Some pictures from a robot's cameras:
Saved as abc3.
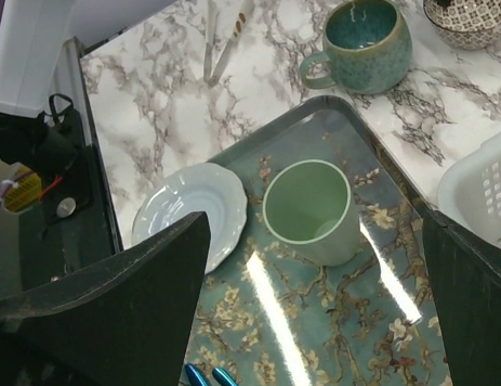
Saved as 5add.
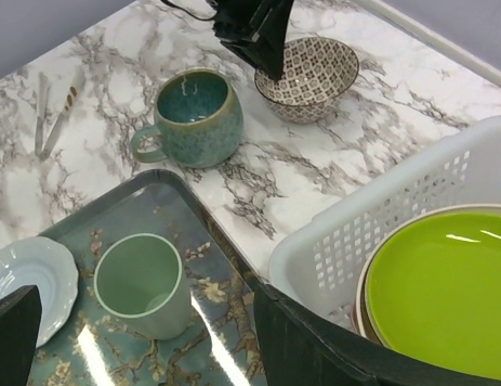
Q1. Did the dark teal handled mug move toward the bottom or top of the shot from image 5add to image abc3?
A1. top

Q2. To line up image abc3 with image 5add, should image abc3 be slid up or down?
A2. down

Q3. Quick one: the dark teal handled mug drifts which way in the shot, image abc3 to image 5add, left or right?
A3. left

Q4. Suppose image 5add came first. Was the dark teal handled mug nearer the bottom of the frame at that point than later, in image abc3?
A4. yes

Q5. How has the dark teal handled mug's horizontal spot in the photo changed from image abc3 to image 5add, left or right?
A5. left

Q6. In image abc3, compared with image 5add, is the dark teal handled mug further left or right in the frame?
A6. right

